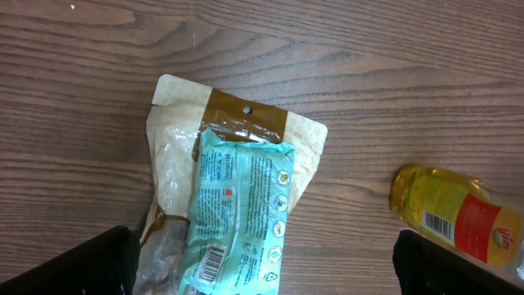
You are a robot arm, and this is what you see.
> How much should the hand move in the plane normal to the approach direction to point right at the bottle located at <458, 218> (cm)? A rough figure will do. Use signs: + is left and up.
(-15, -7)
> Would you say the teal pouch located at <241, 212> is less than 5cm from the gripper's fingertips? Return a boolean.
False
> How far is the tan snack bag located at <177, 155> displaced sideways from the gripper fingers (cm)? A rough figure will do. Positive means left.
7
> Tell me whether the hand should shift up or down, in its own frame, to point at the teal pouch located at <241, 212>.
down
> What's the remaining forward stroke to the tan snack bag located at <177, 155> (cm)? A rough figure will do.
11
